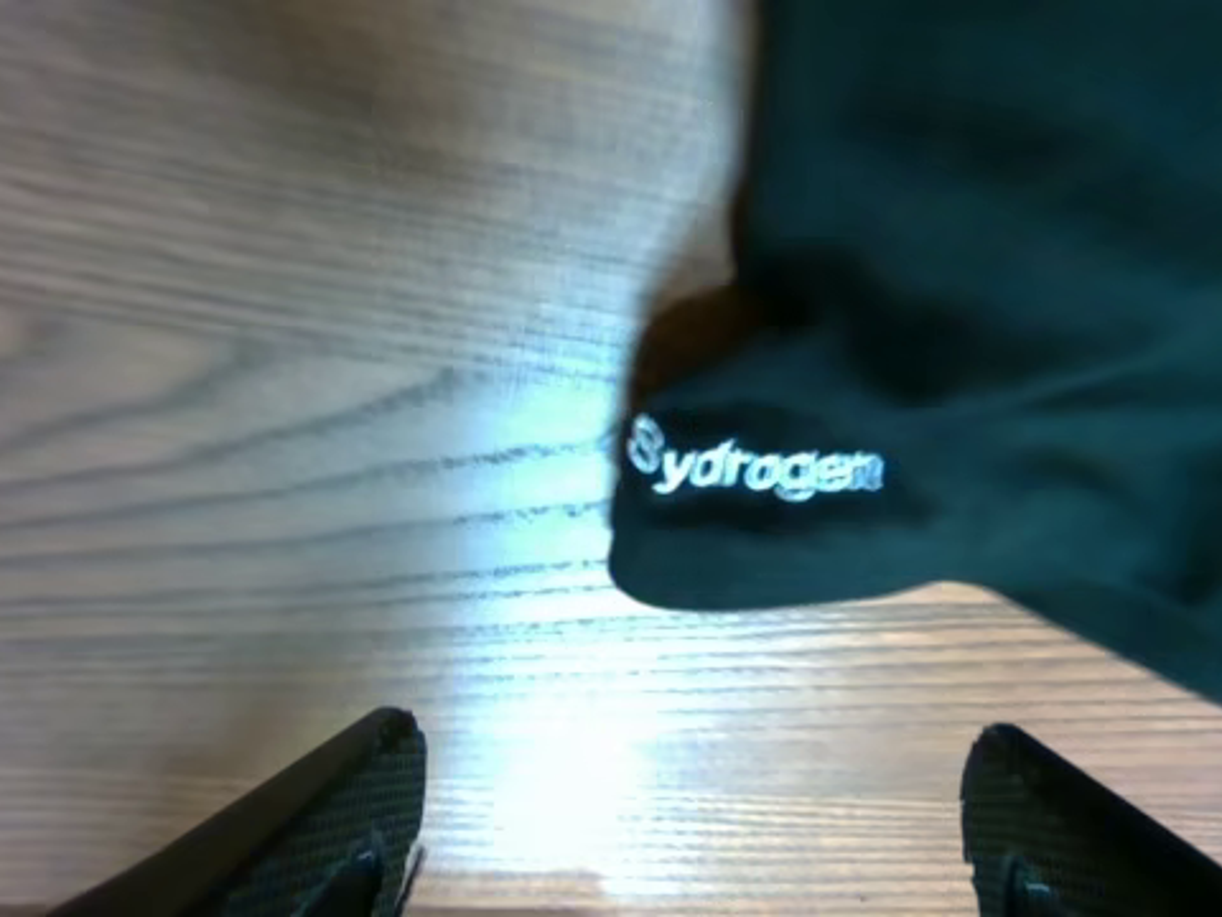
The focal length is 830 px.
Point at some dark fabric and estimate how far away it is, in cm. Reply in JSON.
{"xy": [1123, 220], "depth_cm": 12.0}
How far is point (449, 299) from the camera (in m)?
0.136
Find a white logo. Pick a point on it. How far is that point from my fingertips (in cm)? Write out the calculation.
Where the fingertips would meet: at (693, 753), depth ≈ 9.5 cm
White logo: at (803, 475), depth ≈ 14.9 cm
Ahead = object depth − fingertip depth = 14.9 − 9.5 = 5.4 cm
Right of the fingertips ≈ 1.9 cm
Down from the fingertips ≈ -3.1 cm
Total distance = √(ahead² + right² + down²) = √(5.4² + 1.9² + (-3.1)²) = 6.5 cm
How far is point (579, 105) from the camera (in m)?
0.121
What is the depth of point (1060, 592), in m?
0.173
